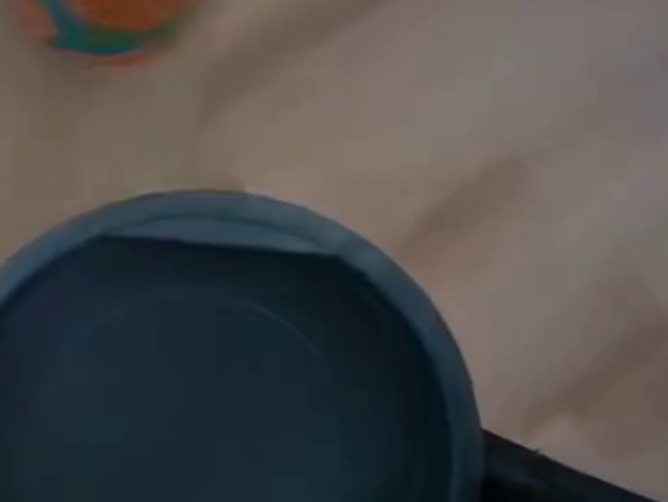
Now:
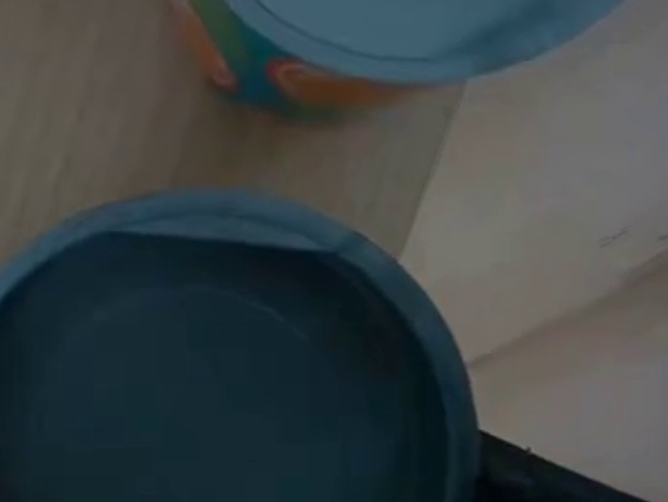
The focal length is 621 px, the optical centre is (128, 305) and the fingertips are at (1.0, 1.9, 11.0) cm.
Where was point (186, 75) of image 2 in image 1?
[24, 45]
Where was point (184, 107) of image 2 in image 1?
[27, 69]
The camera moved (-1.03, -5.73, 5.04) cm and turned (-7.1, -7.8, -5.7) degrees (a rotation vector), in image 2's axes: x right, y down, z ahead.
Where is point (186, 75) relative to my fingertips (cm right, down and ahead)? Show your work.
In image 1: (24, 45)
Lens distortion: small
Without the rotation = (24, 45) rotated by (7.1, 7.8, 5.7) degrees = (137, -53)
Parallax in y = -53 − 75 = -128 px
Pixels from centre = -53 − 305 = -358 px
Depth = (focal length × move down − pixels from centre × move ahead) / parallax = (621 × (-5.73) − (-358) × 5.04) / (-128) = (-3558.33 − (-1804.32)) / (-128) = -1754.01 / (-128) = 13.7 cm
Right of the camera = (x − centre x) × depth / focal length = (186 − 128) × 13.7 / 621 = 1.3 cm
Down from the camera = (y − centre y) × depth / focal length = (75 − 305) × 13.7 / 621 = -5.1 cm
Offset = (right, down, depth) − fingertips = (1.3, -5.1, 13.7) − (1.0, 1.9, 11.0) = (0.3, -7.0, 2.7) cm
Between the fingers? no
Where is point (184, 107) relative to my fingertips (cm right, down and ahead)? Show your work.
In image 1: (27, 69)
Lens distortion: small
Without the rotation = (27, 69) rotated by (7.1, 7.8, 5.7) degrees = (138, -26)
Parallax in y = -26 − 107 = -133 px
Pixels from centre = -26 − 305 = -331 px
Depth = (focal length × move down − pixels from centre × move ahead) / parallax = (621 × (-5.73) − (-331) × 5.04) / (-133) = (-3558.33 − (-1668.24)) / (-133) = -1890.09 / (-133) = 14.2 cm
Right of the camera = (x − centre x) × depth / focal length = (184 − 128) × 14.2 / 621 = 1.3 cm
Down from the camera = (y − centre y) × depth / focal length = (107 − 305) × 14.2 / 621 = -4.5 cm
Offset = (right, down, depth) − fingertips = (1.3, -4.5, 14.2) − (1.0, 1.9, 11.0) = (0.3, -6.4, 3.2) cm
Between the fingers? no
